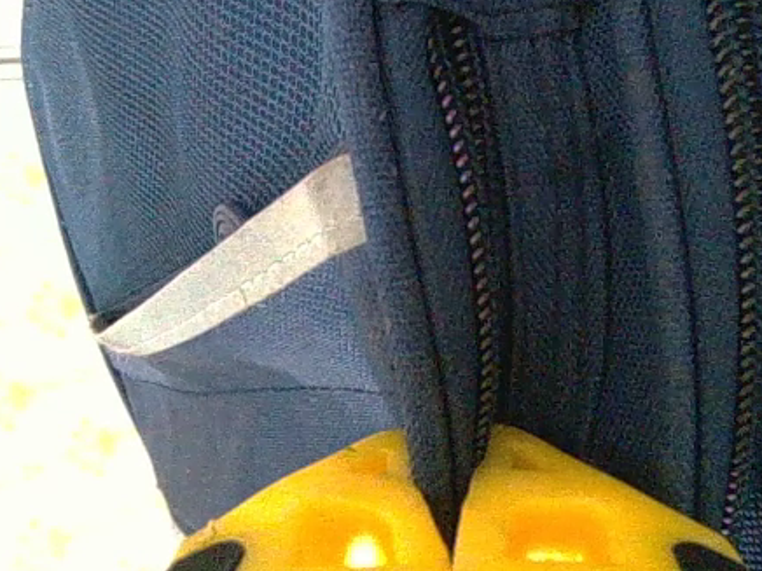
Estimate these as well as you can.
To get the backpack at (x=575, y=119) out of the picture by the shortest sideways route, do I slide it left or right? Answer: right
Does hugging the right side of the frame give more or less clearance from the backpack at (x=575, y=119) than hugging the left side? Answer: less
